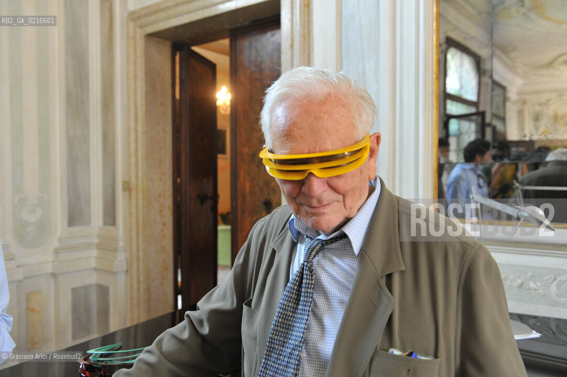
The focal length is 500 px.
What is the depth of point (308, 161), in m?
0.765
